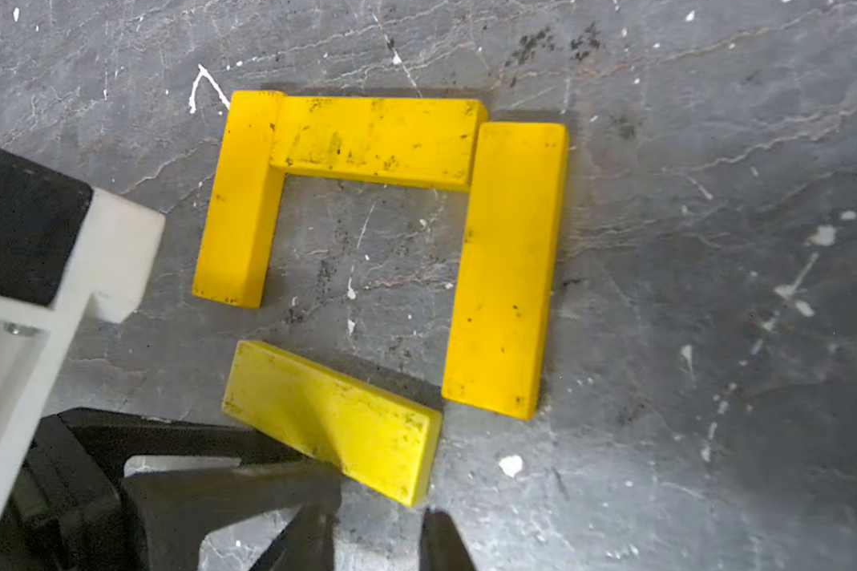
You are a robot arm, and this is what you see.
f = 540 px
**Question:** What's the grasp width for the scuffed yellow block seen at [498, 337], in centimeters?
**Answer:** Approximately 3.0 cm

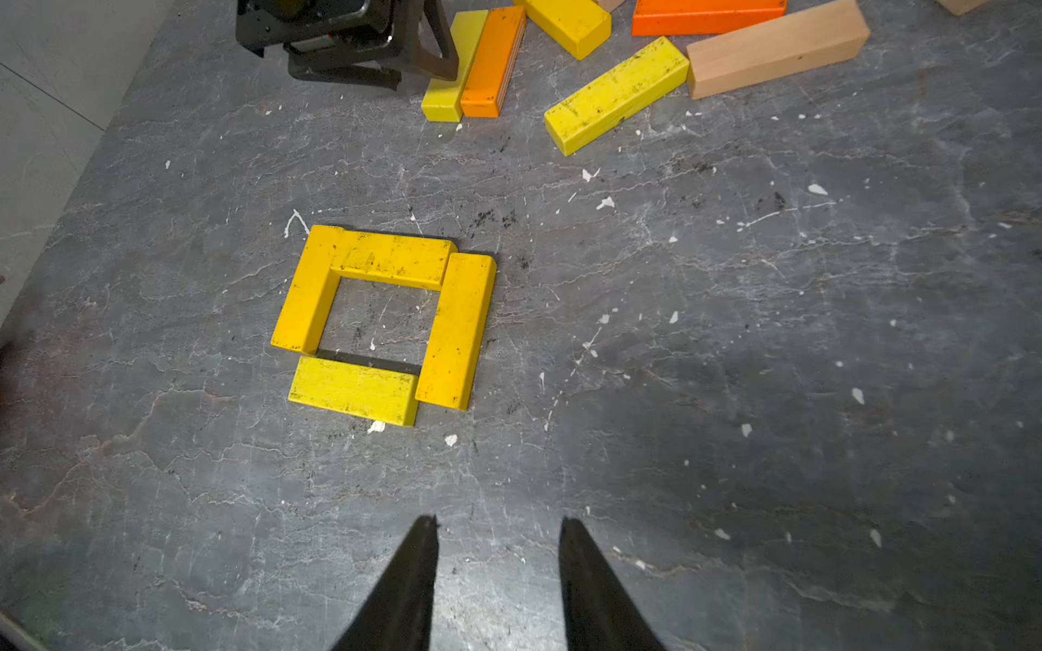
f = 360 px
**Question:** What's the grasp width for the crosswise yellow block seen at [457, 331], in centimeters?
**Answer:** Approximately 3.3 cm

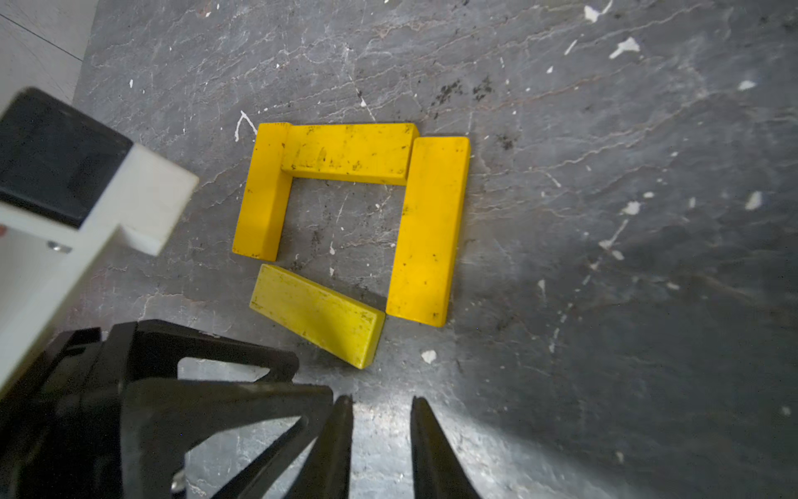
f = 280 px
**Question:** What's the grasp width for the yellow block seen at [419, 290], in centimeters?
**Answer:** Approximately 3.0 cm

